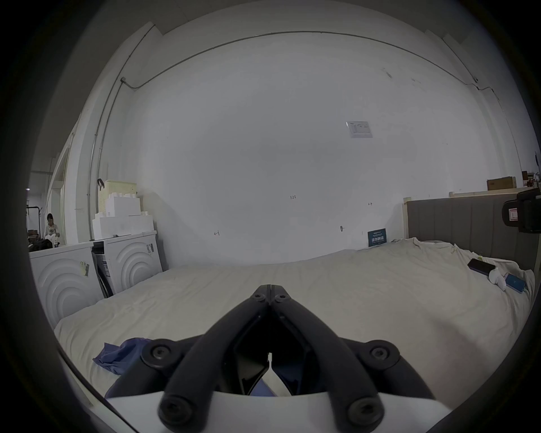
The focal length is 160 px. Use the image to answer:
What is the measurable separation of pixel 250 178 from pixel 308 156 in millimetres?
484

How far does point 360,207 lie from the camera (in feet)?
3.679

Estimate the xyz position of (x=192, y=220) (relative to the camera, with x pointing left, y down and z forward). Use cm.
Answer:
(68.2, 3.1, 128.4)

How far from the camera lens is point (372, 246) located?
1.112 m

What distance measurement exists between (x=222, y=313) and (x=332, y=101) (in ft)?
5.519

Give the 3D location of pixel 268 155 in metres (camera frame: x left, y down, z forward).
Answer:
(0.023, -0.484, 1.192)

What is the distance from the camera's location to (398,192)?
3.507ft

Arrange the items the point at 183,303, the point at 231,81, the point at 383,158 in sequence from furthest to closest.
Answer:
the point at 231,81, the point at 383,158, the point at 183,303

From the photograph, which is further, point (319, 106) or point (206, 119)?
point (206, 119)

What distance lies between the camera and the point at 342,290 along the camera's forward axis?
1.886 feet

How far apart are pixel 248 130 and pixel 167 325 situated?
138.1cm

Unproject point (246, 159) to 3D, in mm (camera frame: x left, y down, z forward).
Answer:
(196, -457, 1212)

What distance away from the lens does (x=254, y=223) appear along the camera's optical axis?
1.218 m

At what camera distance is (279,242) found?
47.10 inches

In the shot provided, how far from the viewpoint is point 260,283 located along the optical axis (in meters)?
0.790

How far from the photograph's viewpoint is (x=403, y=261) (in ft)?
2.094

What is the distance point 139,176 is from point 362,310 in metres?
2.164

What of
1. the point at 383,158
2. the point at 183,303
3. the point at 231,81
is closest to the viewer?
the point at 183,303

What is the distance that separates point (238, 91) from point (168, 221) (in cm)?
141.4

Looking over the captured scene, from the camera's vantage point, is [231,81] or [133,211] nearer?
[133,211]

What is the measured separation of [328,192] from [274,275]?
720 millimetres

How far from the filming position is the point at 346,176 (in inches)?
44.43

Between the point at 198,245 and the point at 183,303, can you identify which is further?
the point at 198,245
